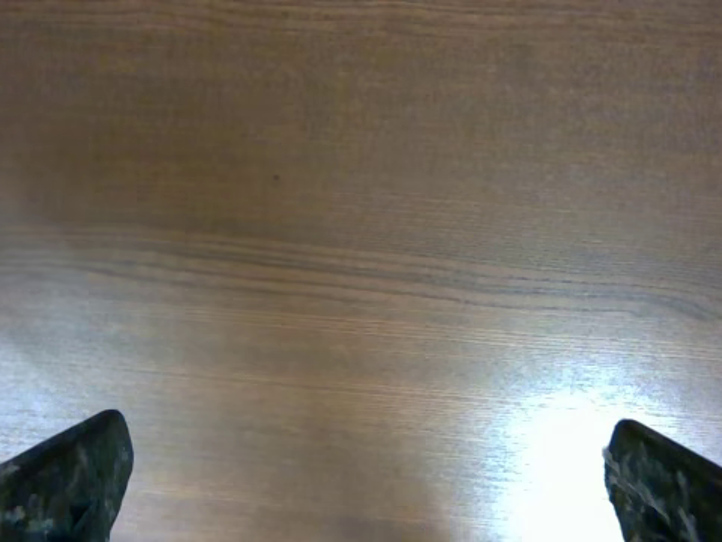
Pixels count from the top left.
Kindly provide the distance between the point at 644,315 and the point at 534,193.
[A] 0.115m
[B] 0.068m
[A]
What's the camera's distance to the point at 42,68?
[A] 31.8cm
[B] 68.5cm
[A]
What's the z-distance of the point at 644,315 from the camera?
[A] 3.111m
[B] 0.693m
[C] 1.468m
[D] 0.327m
[D]
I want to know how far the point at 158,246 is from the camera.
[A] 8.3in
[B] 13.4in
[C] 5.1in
[B]
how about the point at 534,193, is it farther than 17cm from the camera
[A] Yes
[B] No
[A]
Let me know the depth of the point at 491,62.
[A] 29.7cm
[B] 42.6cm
[A]
